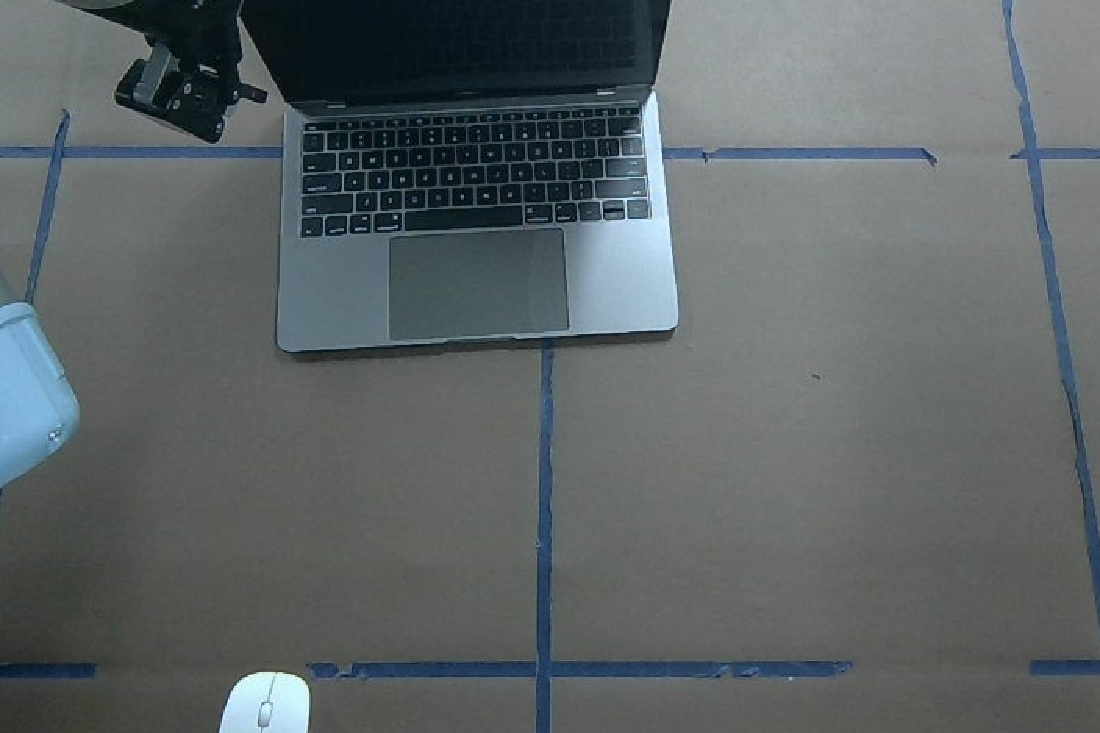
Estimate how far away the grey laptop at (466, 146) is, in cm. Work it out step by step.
True size ~ 30.3 cm
Endpoints: (279, 152), (652, 141)
Size in pixels = sqrt((652 - 279)**2 + (152 - 141)**2) = 373 px
Focal length ~ 1090 px
Distance = focal length * true size / size in pixels = 1090 * 30.3 / 373 = 88.5 cm
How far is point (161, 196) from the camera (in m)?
0.885
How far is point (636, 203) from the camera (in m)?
0.876
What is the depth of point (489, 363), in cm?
83.1
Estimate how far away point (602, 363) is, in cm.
83.3
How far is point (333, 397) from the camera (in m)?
0.823
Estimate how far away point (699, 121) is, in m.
0.911
